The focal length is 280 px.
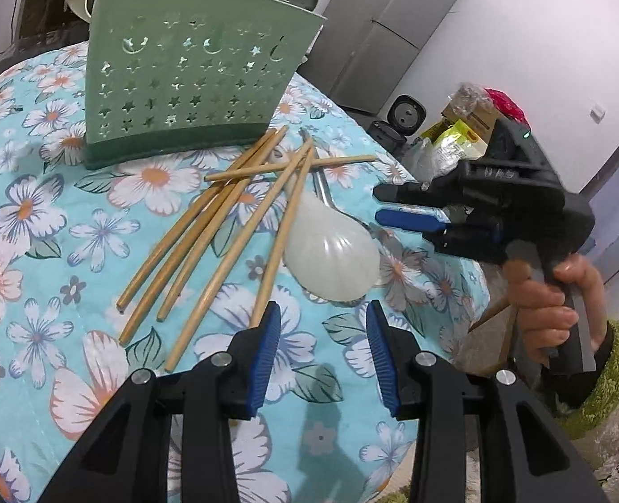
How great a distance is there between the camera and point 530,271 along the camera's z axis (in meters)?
0.147

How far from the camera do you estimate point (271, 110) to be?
0.787 feet

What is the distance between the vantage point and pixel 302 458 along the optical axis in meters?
0.106

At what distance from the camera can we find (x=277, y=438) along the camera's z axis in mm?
110

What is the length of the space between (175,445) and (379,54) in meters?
2.185

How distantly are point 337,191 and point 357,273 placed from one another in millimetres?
100

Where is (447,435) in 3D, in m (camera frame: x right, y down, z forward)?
(0.030, 0.043, 0.046)

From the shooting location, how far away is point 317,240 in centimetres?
18.7

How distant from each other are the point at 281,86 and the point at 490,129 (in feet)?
5.425

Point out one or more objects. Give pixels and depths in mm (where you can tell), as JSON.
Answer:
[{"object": "floral tablecloth", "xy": [32, 234]}, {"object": "wooden chopsticks", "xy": [198, 234], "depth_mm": 162}, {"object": "white rice spoon", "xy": [332, 251], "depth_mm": 183}, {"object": "metal spoon", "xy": [324, 185], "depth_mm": 253}, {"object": "green utensil holder", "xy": [188, 77], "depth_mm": 155}, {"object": "grey refrigerator", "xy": [393, 29], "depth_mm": 1384}]

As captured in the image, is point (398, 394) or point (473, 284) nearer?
point (398, 394)

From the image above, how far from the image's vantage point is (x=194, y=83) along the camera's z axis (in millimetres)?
163

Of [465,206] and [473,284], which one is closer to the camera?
[465,206]

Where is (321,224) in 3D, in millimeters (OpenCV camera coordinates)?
(8, -20, 197)

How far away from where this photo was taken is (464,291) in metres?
0.263

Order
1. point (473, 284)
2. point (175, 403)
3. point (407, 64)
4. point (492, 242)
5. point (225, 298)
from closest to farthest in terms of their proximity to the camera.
point (175, 403) → point (225, 298) → point (492, 242) → point (473, 284) → point (407, 64)

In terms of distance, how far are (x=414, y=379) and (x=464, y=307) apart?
21.9 cm

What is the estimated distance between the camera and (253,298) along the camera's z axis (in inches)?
6.04
